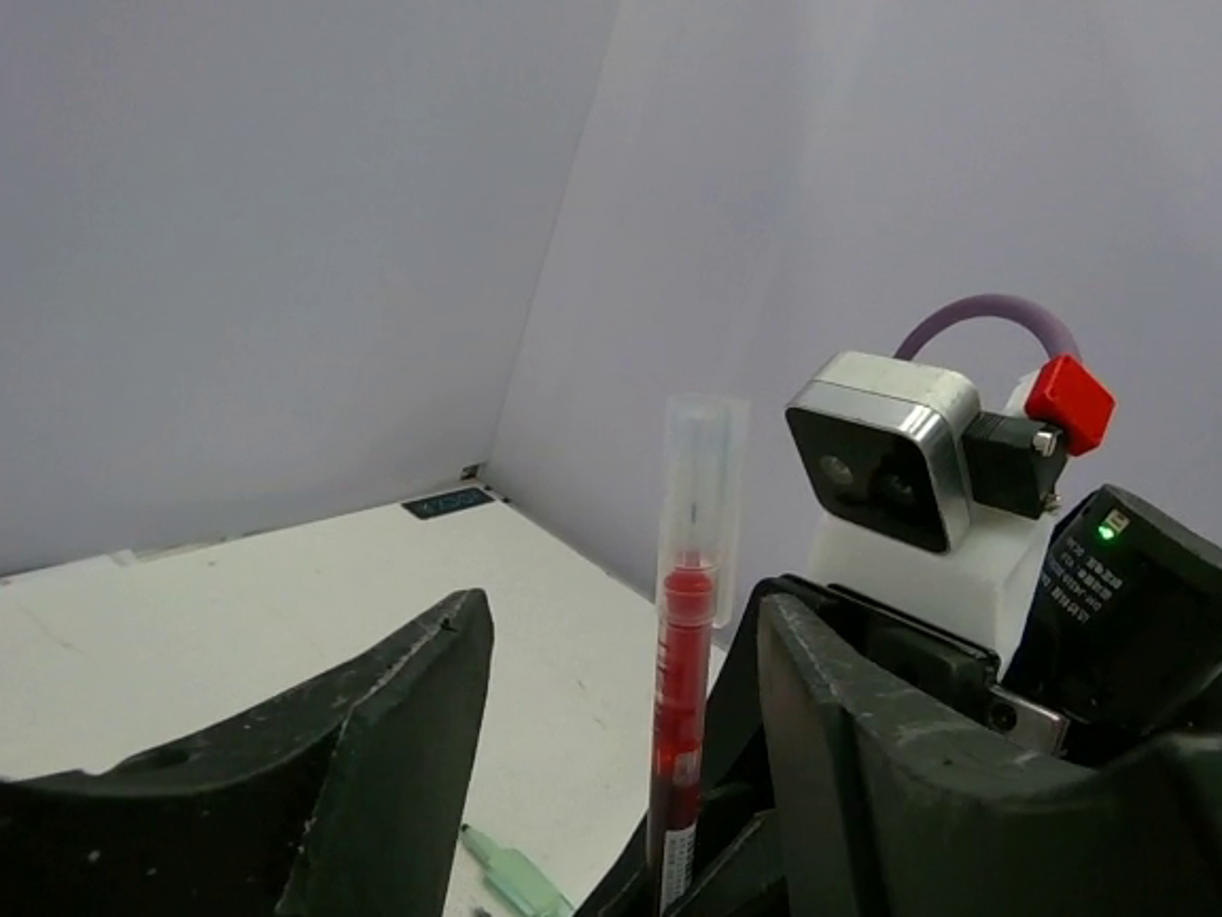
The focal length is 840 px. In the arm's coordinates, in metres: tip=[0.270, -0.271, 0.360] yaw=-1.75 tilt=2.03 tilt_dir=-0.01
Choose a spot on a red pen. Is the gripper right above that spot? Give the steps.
Red pen: pixel (705, 425)
Where the gripper would land: (620, 610)
Offset right in the image ≈ 0.003 m
Offset up in the image ≈ 0.004 m
Image right, in the arm's axes = (cos(yaw), sin(yaw)) = (cos(-1.75), sin(-1.75)) = (-0.178, -0.984)
Image up, in the arm's axes = (-sin(yaw), cos(yaw)) = (0.984, -0.178)
Move = offset right × image right + offset up × image up = 0.003 × (-0.178, -0.984) + 0.004 × (0.984, -0.178) = (0.003, -0.004) m
New position = tip + move = (0.270, -0.271) + (0.003, -0.004) = (0.273, -0.275) m
Distance to move = √(0.003² + (-0.004)²) = 0.005 m
Lined up (within 0.02 m)? 0.005 < 0.02, so yes
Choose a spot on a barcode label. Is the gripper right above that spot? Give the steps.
Barcode label: pixel (677, 848)
Where the gripper would land: (620, 610)
Offset right in the image ≈ 0.027 m
Offset up in the image ≈ -0.004 m
Image right, in the arm's axes = (cos(yaw), sin(yaw)) = (cos(-1.75), sin(-1.75)) = (-0.178, -0.984)
Image up, in the arm's axes = (-sin(yaw), cos(yaw)) = (0.984, -0.178)
Move = offset right × image right + offset up × image up = 0.027 × (-0.178, -0.984) + (-0.004) × (0.984, -0.178) = (-0.009, -0.026) m
New position = tip + move = (0.270, -0.271) + (-0.009, -0.026) = (0.261, -0.297) m
Distance to move = √((-0.009)² + (-0.026)²) = 0.028 m
Lined up (within 0.02 m)? 0.028 ≥ 0.02, so no
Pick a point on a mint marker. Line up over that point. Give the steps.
Mint marker: pixel (522, 886)
Where the gripper would land: (620, 610)
Offset right in the image ≈ 0.031 m (measured in the arm's xy plane; from this camera angle, the point appears left of the landing spot)
Offset up in the image ≈ 0.233 m (measured in the arm's xy plane; from this camera angle, the point appears below the landing spot)
Image right, in the arm's axes = (cos(yaw), sin(yaw)) = (cos(-1.75), sin(-1.75)) = (-0.178, -0.984)
Image up, in the arm's axes = (-sin(yaw), cos(yaw)) = (0.984, -0.178)
Move = offset right × image right + offset up × image up = 0.031 × (-0.178, -0.984) + 0.233 × (0.984, -0.178) = (0.224, -0.072) m
New position = tip + move = (0.270, -0.271) + (0.224, -0.072) = (0.494, -0.343) m
Distance to move = √(0.224² + (-0.072)²) = 0.235 m
Lined up before the move (within 0.02 m)? 0.235 ≥ 0.02, so no
